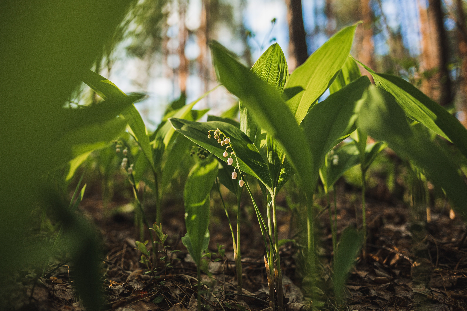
Q: Estimate the distance from the camera to the spot at pixel [15, 113]. (in cm) Roughly is fine. Format: JSON
A: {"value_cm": 22}
Q: From where this photo was taken, how far away is the broad green leaf near [264, 109], in cm? Roughly is fine. Format: JSON
A: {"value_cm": 25}
Q: Can you tell how far the spot at pixel [112, 7] is from the camera, in cm? Roughly is fine. Format: JSON
A: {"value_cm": 22}
Q: Identify whichever of the spot at pixel [54, 4] and the spot at pixel [254, 134] lies farther from the camera. Format: JSON
A: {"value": "spot at pixel [254, 134]"}
Q: I'm wondering how far the broad green leaf near [264, 109] is from the spot at pixel [254, 134]. (in cm) Roughly is fine. Format: JSON
A: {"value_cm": 11}
